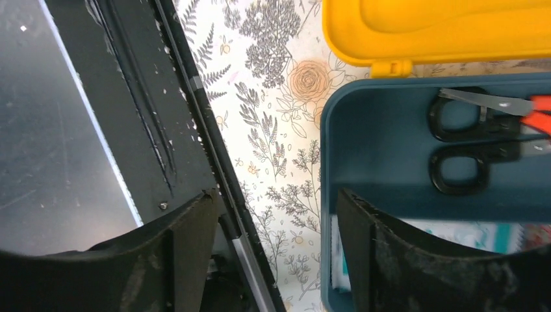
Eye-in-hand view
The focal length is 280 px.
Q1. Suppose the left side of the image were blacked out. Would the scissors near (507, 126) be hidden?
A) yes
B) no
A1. B

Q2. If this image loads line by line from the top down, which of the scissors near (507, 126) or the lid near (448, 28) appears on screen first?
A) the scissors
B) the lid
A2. B

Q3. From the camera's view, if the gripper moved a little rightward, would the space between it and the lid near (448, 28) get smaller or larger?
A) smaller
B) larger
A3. A

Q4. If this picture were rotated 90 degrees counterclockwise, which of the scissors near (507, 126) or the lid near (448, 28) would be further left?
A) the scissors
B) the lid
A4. B

